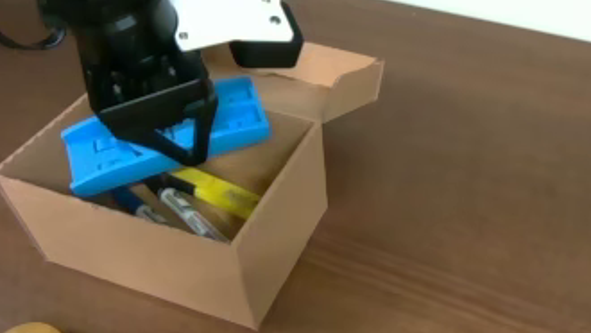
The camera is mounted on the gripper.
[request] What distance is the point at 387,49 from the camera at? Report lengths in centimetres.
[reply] About 68.7 cm.
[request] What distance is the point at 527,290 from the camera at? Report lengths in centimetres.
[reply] About 43.8 cm.
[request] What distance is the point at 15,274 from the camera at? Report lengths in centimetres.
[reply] About 50.9 cm.
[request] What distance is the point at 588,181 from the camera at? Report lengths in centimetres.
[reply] About 51.0 cm.
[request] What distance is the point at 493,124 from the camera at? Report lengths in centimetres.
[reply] About 57.8 cm.
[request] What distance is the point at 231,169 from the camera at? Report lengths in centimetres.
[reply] About 53.5 cm.
